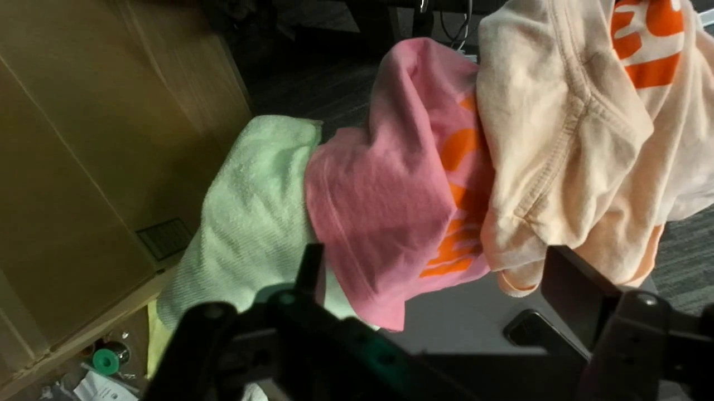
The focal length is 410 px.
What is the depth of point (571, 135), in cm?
20.7
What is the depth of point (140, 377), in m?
0.739
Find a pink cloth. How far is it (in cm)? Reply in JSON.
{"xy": [400, 173], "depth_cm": 23.4}
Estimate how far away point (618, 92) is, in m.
0.195
